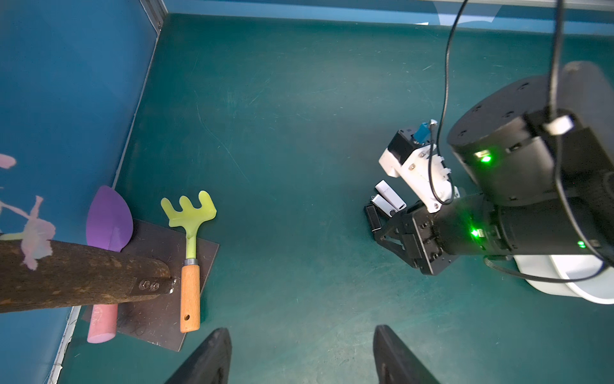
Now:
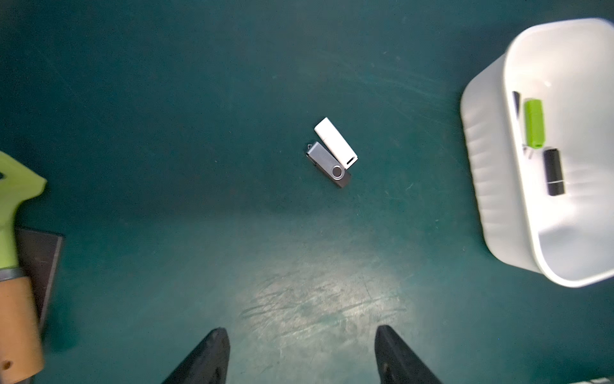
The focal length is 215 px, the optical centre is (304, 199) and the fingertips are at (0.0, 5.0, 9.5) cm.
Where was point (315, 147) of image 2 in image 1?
[376, 198]
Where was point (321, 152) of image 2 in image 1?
[381, 200]
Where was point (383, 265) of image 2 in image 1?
[434, 285]
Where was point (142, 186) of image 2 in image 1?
[267, 217]
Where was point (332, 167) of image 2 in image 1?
[389, 210]
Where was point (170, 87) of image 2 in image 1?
[288, 162]
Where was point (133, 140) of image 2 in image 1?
[265, 190]
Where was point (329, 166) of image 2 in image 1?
[387, 209]
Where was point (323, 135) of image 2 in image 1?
[382, 190]
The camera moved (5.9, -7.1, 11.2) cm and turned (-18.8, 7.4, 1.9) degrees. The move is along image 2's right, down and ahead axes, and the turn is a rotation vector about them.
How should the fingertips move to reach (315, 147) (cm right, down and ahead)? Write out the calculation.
Match in image 1: (376, 198)
Lens distortion: small
With the camera's turn undone = (376, 198) rotated by (18.8, -7.4, -1.9) degrees = (348, 124)
Parallax in x = 348 - 315 = 33 px
Pixels from centre = 348 - 304 = 44 px
Depth = (focal length * move right - pixels from centre * move ahead) / parallax = (215 * 5.9 - 44 * 11.2) / 33 = (1268.5 - 492.8) / 33 = 775.7 / 33 = 23.5 cm
Right of the camera ≈ 1.2 cm
Down from the camera ≈ -5.3 cm
From the fingertips = (right, down, depth) - fingertips = (1.2, -5.3, 23.5) - (0.0, 5.0, 9.5) = (1.2, -10.3, 14.0) cm
If I closed now, would that point be between the fingertips? no
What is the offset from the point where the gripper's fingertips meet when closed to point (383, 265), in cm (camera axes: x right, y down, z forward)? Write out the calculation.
Match in image 1: (434, 285)
Lens distortion: small
With the camera's turn undone = (434, 285) rotated by (18.8, -7.4, -1.9) degrees = (393, 204)
Parallax in y = 204 - 265 = -61 px
Pixels from centre = 204 - 199 = 5 px
Depth = (focal length * move down - pixels from centre * move ahead) / parallax = (215 * (-7.1) - 5 * 11.2) / (-61) = (-1526.5 - 56) / (-61) = -1582.5 / (-61) = 25.9 cm
Right of the camera ≈ 9.5 cm
Down from the camera ≈ 7.4 cm
From the fingertips = (right, down, depth) - fingertips = (9.5, 7.4, 25.9) - (0.0, 5.0, 9.5) = (9.5, 2.4, 16.4) cm
If I closed now, would that point be between the fingertips? no
